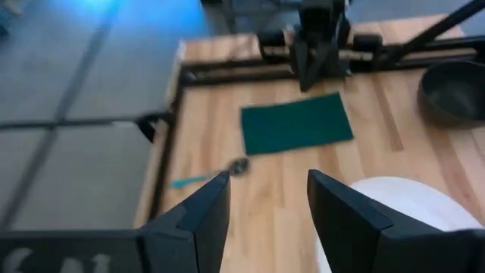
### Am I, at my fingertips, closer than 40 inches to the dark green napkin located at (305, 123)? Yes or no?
yes

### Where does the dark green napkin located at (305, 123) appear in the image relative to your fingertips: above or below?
above

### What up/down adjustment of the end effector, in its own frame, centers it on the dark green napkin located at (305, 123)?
down by 3.8 inches

